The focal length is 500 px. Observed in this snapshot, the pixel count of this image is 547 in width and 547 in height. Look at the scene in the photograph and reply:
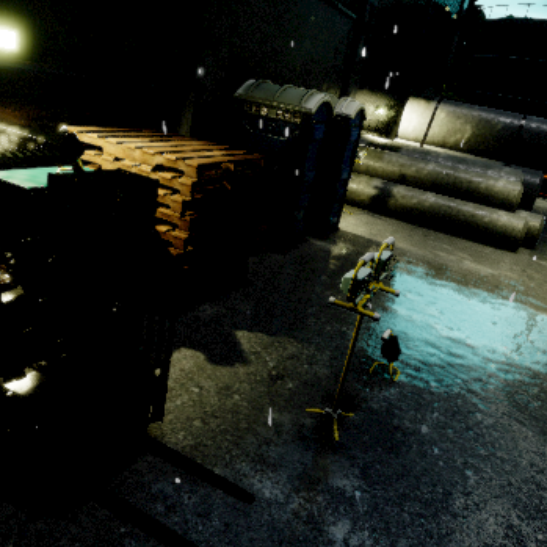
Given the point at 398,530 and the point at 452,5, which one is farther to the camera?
the point at 452,5

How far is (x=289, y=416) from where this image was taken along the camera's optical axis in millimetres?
4887

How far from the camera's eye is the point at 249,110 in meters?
9.28

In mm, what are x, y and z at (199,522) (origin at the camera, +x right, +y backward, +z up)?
(-518, -3524, -1771)

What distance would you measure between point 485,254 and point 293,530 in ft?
35.9

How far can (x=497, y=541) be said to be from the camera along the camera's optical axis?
3.87 metres

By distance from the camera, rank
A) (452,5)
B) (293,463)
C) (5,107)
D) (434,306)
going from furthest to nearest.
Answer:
(452,5)
(434,306)
(5,107)
(293,463)

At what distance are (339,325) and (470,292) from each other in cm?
390

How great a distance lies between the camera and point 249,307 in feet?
23.2

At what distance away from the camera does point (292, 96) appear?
906 cm

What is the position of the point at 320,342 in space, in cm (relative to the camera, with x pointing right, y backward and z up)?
(62, -649, -91)

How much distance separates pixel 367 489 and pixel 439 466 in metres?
0.88

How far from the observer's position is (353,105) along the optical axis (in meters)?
10.5

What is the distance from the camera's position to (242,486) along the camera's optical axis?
3.91 m

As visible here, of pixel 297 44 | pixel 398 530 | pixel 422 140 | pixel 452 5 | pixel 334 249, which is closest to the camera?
pixel 398 530

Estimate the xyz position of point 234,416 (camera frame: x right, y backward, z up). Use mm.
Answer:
(-366, -4726, -1357)

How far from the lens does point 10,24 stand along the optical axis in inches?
217

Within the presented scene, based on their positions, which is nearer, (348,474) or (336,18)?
(348,474)

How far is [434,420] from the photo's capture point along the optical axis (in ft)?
17.3

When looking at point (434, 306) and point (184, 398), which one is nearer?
point (184, 398)

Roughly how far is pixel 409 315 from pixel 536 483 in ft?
11.7

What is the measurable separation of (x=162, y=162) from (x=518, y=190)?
11.4 meters

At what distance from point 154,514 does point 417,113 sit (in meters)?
19.0
